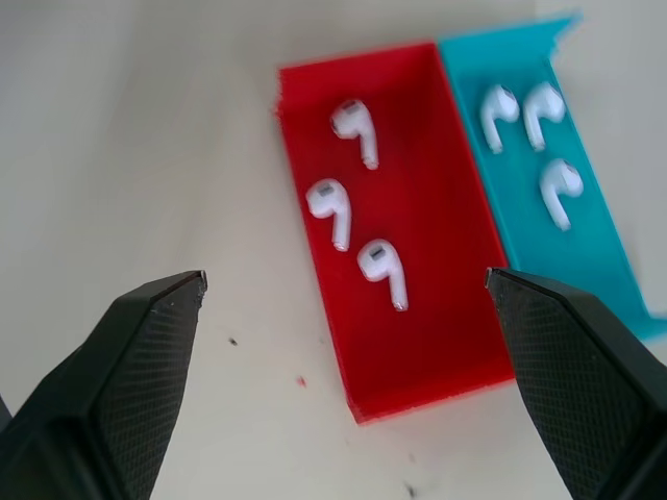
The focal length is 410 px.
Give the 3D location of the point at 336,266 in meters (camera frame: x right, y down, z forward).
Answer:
(0.004, 0.010, 0.210)

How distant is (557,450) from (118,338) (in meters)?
0.079

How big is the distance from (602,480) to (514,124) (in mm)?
201

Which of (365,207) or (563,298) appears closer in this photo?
(563,298)

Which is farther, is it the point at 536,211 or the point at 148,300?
the point at 536,211

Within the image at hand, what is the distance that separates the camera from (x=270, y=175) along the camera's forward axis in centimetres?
22.0

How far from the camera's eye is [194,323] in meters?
0.097

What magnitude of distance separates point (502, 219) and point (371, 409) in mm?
107

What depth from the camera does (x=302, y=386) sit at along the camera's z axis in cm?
20.0

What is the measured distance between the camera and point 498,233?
0.191 meters

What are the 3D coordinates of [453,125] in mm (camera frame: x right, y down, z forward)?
(62, -59, 201)

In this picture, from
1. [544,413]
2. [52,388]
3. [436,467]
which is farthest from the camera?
[436,467]

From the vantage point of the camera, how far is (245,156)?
8.69 inches

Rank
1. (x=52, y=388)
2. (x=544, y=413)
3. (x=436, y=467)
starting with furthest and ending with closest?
(x=436, y=467), (x=544, y=413), (x=52, y=388)

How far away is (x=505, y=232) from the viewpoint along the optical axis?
191mm

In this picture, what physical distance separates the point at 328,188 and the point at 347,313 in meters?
0.063

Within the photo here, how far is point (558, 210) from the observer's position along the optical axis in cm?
20.9

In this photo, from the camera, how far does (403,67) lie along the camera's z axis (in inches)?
8.11

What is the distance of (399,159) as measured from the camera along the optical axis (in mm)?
222

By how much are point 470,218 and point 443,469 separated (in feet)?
0.388

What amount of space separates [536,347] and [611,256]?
0.551 ft

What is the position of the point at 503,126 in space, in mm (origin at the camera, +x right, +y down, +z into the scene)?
(96, -66, 223)
